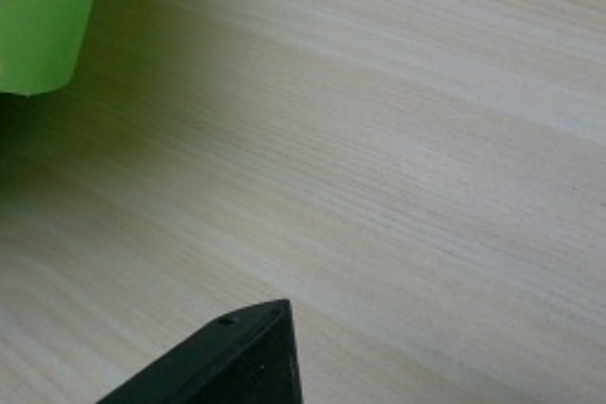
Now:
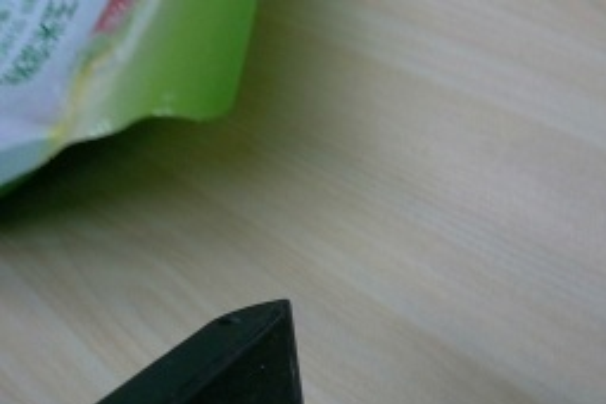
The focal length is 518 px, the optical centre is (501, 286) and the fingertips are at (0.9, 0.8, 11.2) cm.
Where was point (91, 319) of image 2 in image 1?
out of view
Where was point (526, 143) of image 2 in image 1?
[423, 113]
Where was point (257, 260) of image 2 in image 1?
[145, 253]
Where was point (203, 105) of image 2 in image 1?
[37, 78]
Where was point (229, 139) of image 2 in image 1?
[100, 124]
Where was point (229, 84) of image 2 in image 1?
[68, 55]
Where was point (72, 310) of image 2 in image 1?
out of view
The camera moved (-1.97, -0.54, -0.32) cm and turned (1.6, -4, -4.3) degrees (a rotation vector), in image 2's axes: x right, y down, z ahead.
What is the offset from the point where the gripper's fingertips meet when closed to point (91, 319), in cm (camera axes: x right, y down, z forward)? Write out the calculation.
Same point in image 1: out of view, so can't triangulate
Depth ≈ 18.9 cm
Right of the camera ≈ -15.2 cm
Down from the camera ≈ 1.2 cm
Offset = (right, down, depth) - fingertips = (-15.2, 1.2, 18.9) - (0.9, 0.8, 11.2) = (-16.1, 0.4, 7.7) cm
Between the fingers? no
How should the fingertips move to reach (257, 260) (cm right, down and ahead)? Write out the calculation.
Same point in image 1: (145, 253)
Lens distortion: small
Without the rotation = (145, 253) rotated by (-1.6, 4, 4.3) degrees = (199, 245)
Shift in x = 199 - 257 = -58 px
Pixels from centre = 199 - 501 = -302 px
Depth = (focal length · move right - pixels from centre · move ahead) / shift = (518 · (-1.97) - (-302) · (-0.32)) / (-58) = (-1020.46 - 96.64) / (-58) = -1117.1 / (-58) = 19.3 cm
Right of the camera = (x - centre x) · depth / focal length = (257 - 501) · 19.3 / 518 = -9.1 cm
Down from the camera = (y - centre y) · depth / focal length = (260 - 286) · 19.3 / 518 = -1.0 cm
Offset = (right, down, depth) - fingertips = (-9.1, -1.0, 19.3) - (0.9, 0.8, 11.2) = (-10.0, -1.8, 8.1) cm
Between the fingers? no
